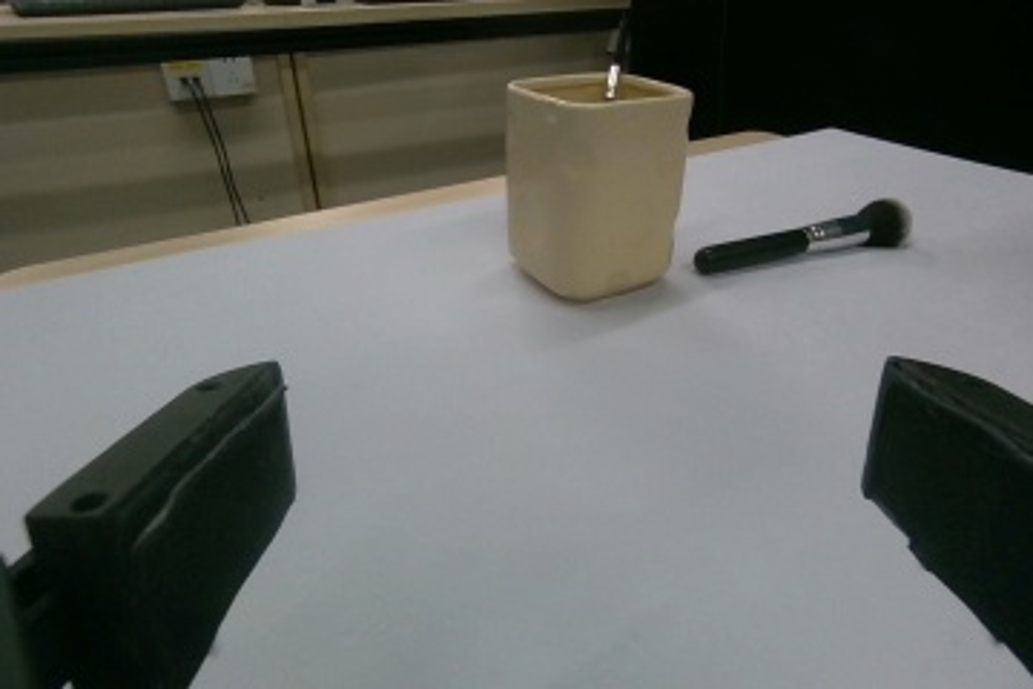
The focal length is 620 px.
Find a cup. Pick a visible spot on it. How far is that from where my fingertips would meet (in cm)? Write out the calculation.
Where the fingertips would meet: at (570, 386), depth: about 11.4 cm
Cup: at (595, 147), depth: about 30.1 cm
Forward = object depth - fingertip depth = 30.1 - 11.4 = 18.7 cm
Right of the fingertips: about 2.8 cm
Down from the fingertips: about -10.3 cm
Straight-line distance = sqrt(forward^2 + right^2 + down^2) = sqrt(18.7^2 + 2.8^2 + (-10.3)^2) = 21.5 cm
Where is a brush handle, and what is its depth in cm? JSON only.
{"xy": [758, 251], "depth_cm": 38.8}
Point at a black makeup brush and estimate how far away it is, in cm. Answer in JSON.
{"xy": [876, 228], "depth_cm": 41.0}
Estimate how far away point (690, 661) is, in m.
0.18
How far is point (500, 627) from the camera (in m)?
0.19
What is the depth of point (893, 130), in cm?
112.2
